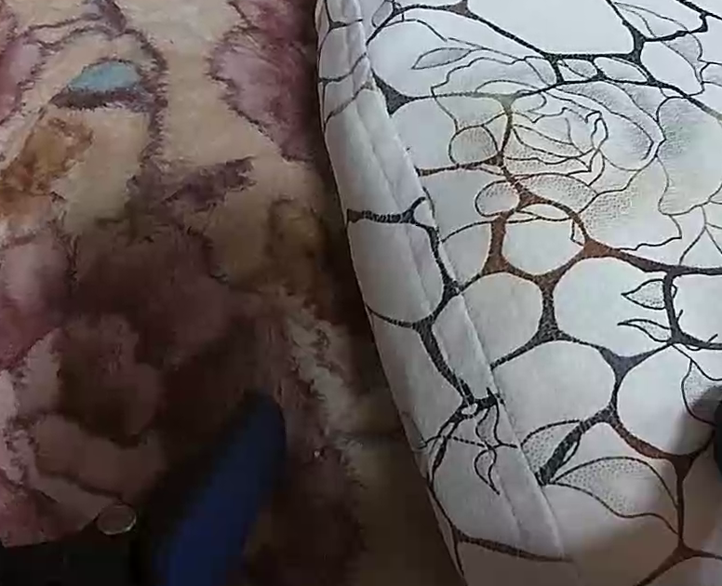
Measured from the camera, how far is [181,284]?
164mm

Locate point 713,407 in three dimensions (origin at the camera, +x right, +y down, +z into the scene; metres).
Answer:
(0.067, 0.024, 0.095)

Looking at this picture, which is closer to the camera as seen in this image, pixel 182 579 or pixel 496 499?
pixel 182 579

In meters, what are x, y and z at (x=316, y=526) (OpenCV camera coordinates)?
(-0.014, 0.061, 0.143)

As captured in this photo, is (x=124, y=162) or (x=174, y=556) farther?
(x=124, y=162)

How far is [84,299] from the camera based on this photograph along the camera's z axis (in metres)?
0.158

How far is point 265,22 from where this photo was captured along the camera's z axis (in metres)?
0.208

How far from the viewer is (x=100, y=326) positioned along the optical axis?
156 millimetres

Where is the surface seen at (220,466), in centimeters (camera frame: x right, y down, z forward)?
(-2.5, 3.0, 9.5)

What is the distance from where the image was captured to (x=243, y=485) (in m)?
0.099

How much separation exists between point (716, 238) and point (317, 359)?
10.9 centimetres

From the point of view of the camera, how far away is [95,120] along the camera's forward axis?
18.2cm

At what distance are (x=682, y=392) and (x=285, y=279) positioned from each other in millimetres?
113

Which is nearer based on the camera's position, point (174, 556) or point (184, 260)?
point (174, 556)

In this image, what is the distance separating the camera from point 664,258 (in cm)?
10.6

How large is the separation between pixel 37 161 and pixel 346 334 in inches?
4.84

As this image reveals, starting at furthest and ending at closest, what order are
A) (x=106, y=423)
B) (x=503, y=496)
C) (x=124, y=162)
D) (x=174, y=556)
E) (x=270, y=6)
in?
(x=270, y=6)
(x=124, y=162)
(x=106, y=423)
(x=503, y=496)
(x=174, y=556)

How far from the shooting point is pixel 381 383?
0.161 metres

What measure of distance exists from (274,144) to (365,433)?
9.7 centimetres

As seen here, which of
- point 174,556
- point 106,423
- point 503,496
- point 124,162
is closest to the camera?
point 174,556

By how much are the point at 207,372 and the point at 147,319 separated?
0.078 feet

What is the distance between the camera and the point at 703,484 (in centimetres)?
9.0

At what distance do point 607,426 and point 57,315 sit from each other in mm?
149
